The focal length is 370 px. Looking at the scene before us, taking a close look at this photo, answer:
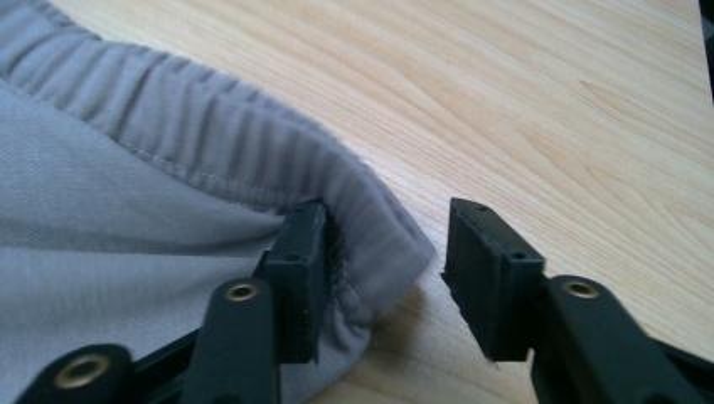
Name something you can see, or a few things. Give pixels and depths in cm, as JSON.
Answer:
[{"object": "grey garment", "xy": [127, 202], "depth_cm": 9.1}]

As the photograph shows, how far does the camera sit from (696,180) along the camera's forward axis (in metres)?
0.18

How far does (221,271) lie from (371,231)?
1.54 inches

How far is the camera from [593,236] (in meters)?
0.15

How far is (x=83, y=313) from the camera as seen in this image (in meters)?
0.08

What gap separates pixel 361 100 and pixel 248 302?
0.11 meters

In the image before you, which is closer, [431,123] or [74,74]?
[74,74]

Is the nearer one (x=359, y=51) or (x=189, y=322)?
(x=189, y=322)

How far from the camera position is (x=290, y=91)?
0.15m

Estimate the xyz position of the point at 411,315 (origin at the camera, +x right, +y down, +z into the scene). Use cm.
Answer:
(1.8, 3.6, 11.7)

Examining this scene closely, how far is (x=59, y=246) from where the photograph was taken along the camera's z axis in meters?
0.09

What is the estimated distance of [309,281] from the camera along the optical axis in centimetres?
6.9

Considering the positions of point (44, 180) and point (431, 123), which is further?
point (431, 123)

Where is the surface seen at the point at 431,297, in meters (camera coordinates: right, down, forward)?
(0.025, 0.031, 0.120)

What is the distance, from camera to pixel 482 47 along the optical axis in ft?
0.62

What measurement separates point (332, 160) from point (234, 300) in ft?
0.15

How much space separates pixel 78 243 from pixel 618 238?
18.9 cm

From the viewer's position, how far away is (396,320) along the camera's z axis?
0.11m
